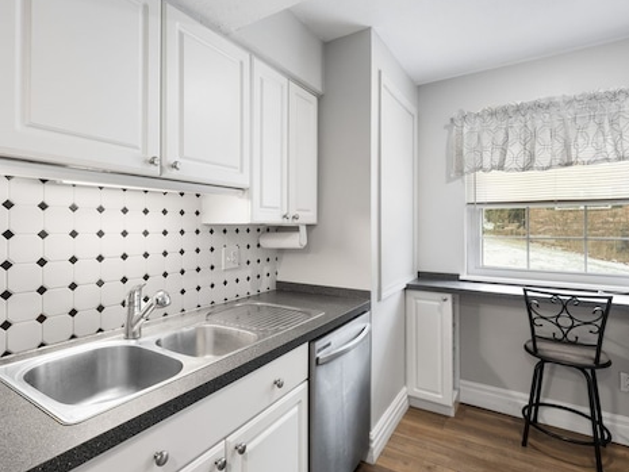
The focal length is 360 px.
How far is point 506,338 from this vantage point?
9.03 feet

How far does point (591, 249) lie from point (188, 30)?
282cm

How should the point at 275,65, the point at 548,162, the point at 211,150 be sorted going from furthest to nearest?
the point at 548,162, the point at 275,65, the point at 211,150

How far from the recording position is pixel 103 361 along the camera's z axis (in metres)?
1.30

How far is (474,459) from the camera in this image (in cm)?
219

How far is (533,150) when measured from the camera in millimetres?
2632

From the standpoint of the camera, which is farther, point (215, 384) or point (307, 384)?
point (307, 384)

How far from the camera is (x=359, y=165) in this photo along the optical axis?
217 centimetres

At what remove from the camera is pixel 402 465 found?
212cm

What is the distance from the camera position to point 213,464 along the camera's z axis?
1065 mm

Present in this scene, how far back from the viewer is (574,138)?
99.6 inches

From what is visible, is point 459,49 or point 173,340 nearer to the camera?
point 173,340

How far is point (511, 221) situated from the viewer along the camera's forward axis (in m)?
2.83

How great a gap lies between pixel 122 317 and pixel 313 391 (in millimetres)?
871

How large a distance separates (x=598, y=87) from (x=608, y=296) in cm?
139

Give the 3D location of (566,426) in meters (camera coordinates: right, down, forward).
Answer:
(1.66, 1.26, 2.56)

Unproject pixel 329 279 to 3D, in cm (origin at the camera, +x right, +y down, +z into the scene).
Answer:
(8, 27, 227)

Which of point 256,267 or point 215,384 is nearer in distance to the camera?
point 215,384

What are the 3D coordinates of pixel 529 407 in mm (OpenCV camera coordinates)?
(1309, 1053, 2352)

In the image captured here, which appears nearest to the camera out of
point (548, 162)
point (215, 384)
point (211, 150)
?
point (215, 384)

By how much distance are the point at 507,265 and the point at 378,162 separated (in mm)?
1398

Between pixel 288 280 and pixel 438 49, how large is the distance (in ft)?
6.09

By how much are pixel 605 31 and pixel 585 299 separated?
1.65 meters
